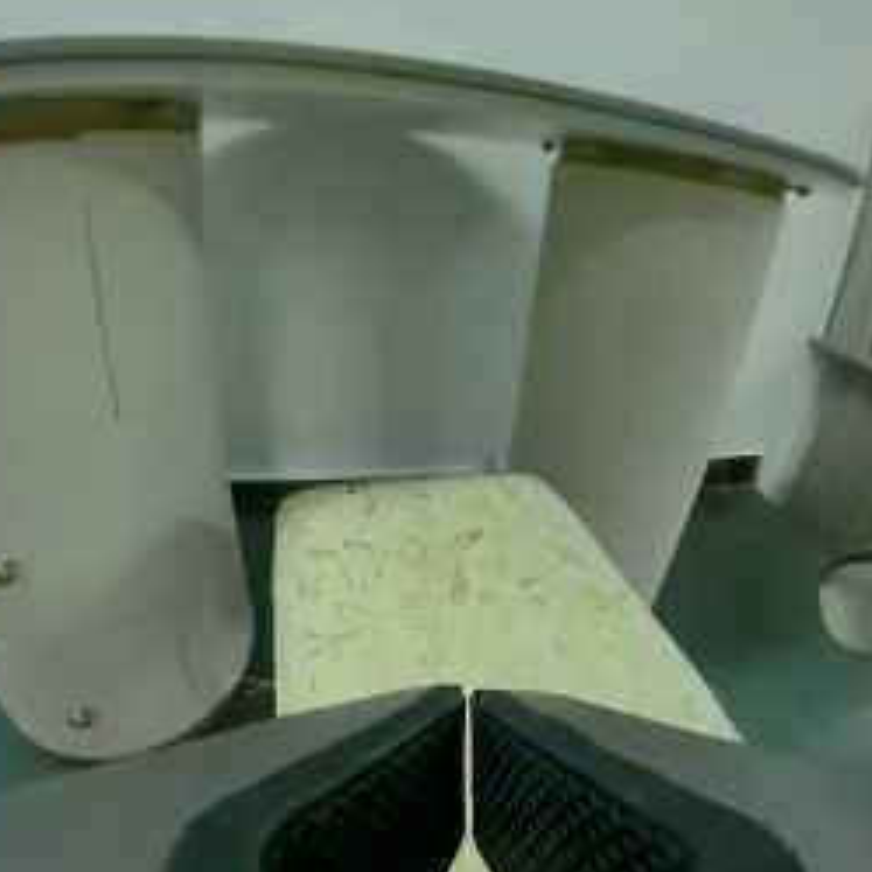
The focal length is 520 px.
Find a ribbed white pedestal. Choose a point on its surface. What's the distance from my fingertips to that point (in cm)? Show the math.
Where the fingertips would meet: pixel (497, 672), depth ~ 11.0 cm
Ribbed white pedestal: pixel (653, 260), depth ~ 50.2 cm
Forward = object depth - fingertip depth = 50.2 - 11.0 = 39.2 cm
Right of the fingertips ~ 18.7 cm
Down from the fingertips ~ -22.7 cm
Distance = sqrt(forward**2 + right**2 + down**2) = sqrt(39.2**2 + 18.7**2 + (-22.7)**2) = 49.0 cm
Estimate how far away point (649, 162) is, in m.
0.463
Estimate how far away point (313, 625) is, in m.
0.306
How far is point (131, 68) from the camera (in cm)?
22.9
